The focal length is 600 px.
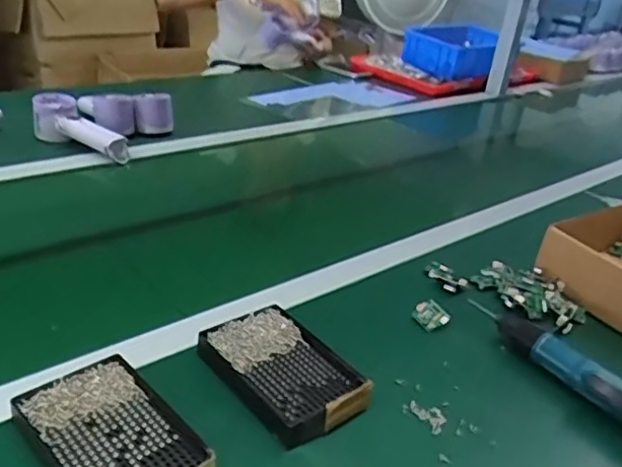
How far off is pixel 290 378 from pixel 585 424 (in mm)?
260

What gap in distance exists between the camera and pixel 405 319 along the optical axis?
0.639 meters

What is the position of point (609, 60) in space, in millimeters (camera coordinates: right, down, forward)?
(1035, -600, 2083)

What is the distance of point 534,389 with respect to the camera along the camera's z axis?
556 millimetres

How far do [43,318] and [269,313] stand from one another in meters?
0.210

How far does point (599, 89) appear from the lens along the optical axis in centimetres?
216.3

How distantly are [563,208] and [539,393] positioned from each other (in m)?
0.521

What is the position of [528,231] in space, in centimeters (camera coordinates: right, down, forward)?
(32.7, -0.2, 90.4)

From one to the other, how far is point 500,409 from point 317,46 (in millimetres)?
1267

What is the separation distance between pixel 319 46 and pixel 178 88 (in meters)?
0.438

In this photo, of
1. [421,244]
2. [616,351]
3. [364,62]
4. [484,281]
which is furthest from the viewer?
[364,62]

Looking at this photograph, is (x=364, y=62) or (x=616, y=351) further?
(x=364, y=62)

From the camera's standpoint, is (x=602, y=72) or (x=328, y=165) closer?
(x=328, y=165)

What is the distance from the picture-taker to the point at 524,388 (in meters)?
0.557

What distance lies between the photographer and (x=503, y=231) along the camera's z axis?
883mm

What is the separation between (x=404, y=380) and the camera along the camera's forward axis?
1.807 feet

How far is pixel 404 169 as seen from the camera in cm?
122.8

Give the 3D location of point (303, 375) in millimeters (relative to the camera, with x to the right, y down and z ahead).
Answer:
(-6, 123, 524)

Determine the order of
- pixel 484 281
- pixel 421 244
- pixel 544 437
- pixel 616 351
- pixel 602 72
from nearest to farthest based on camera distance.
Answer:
pixel 544 437, pixel 616 351, pixel 484 281, pixel 421 244, pixel 602 72

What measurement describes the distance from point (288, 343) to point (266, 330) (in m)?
0.024

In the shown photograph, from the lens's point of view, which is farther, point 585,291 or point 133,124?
point 133,124

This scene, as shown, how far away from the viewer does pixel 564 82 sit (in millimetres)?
1927

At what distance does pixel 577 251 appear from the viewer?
2.220 ft
